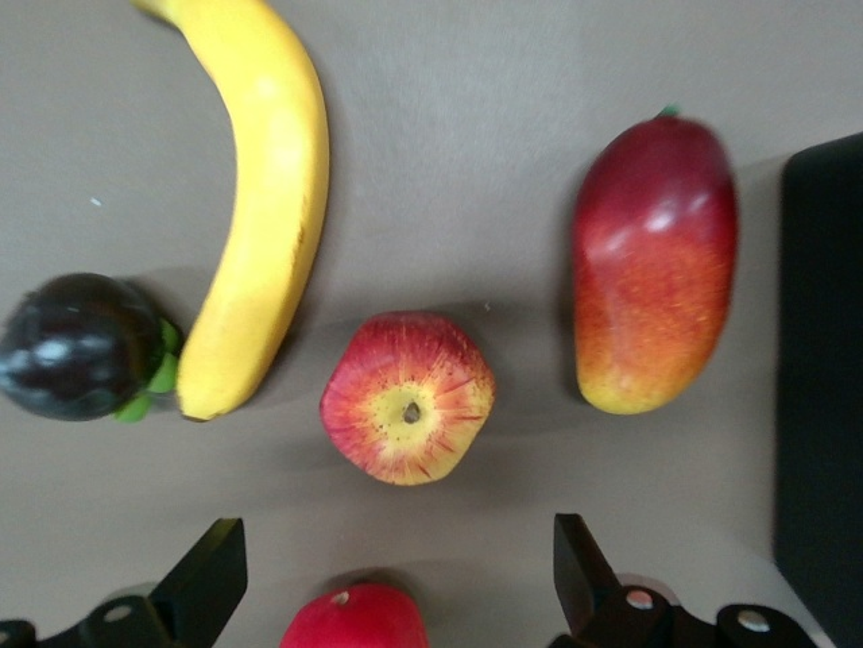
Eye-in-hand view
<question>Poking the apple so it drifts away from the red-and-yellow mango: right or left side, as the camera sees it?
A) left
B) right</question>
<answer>B</answer>
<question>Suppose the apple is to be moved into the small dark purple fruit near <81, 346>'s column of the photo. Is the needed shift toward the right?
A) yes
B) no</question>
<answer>B</answer>
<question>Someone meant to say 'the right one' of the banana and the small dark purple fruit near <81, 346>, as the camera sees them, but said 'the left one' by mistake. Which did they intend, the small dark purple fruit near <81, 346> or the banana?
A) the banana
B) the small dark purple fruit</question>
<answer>A</answer>
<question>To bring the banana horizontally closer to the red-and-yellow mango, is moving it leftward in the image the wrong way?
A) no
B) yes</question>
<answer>B</answer>
